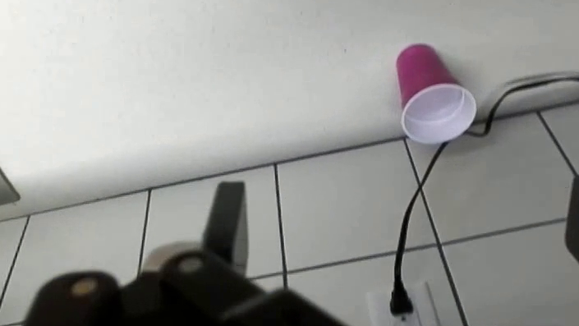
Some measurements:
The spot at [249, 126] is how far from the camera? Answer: Approx. 34.9 inches.
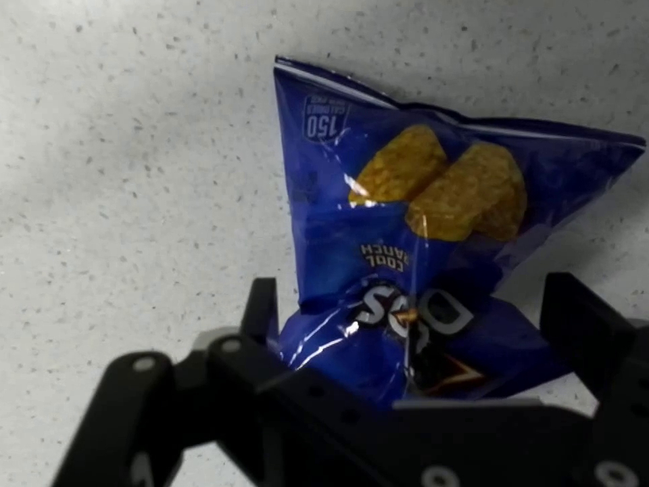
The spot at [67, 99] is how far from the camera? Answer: Approx. 7.6 inches.
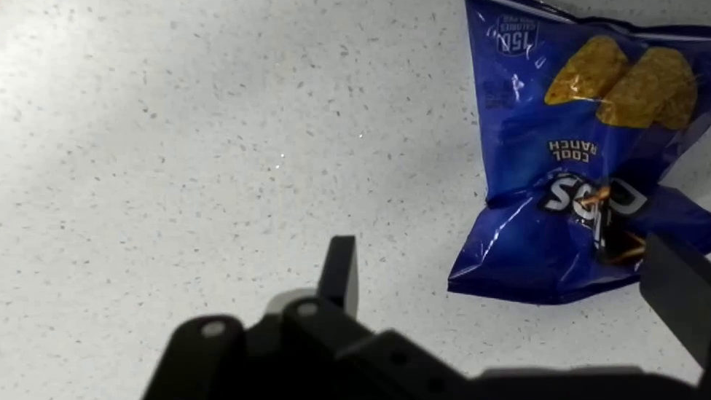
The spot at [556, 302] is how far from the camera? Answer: Approx. 9.7 inches.
